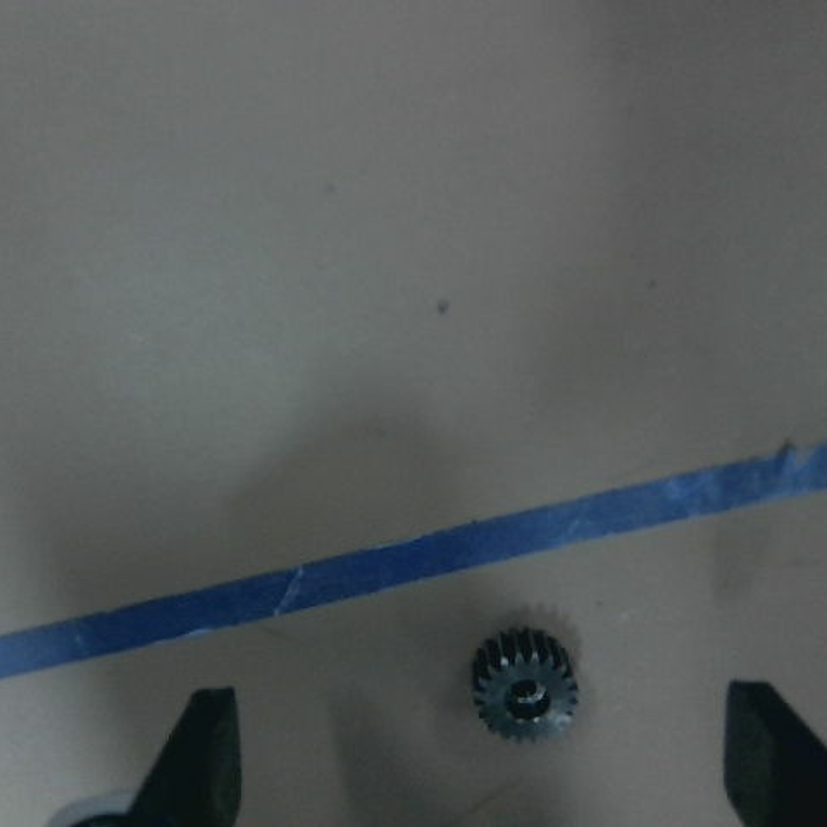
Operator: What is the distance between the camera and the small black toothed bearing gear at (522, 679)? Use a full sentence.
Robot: The small black toothed bearing gear at (522, 679) has a depth from the camera of 17.0 centimetres.
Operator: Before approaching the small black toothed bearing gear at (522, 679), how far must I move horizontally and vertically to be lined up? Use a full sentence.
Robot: For the TCP to aim directly at the small black toothed bearing gear at (522, 679), the required in-plane correction is 1.0 centimetres right and 0.0 centimetres up.
